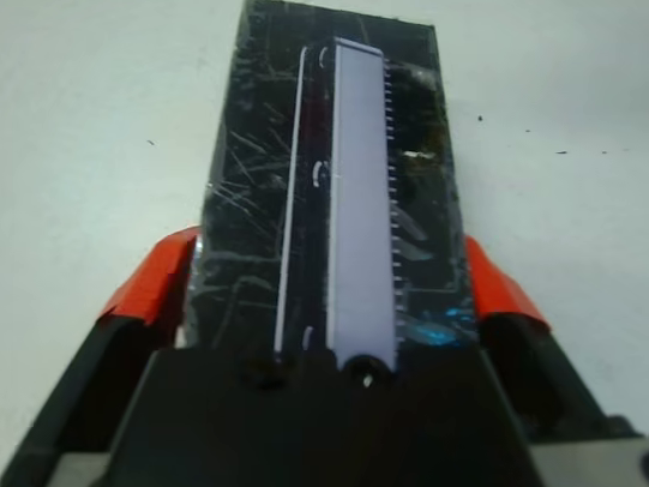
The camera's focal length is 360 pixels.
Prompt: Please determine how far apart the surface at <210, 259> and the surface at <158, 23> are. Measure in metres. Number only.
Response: 0.168

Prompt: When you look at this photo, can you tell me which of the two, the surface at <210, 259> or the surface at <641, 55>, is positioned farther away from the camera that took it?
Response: surface at <641, 55>

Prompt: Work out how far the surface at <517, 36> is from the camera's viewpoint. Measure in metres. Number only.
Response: 0.196

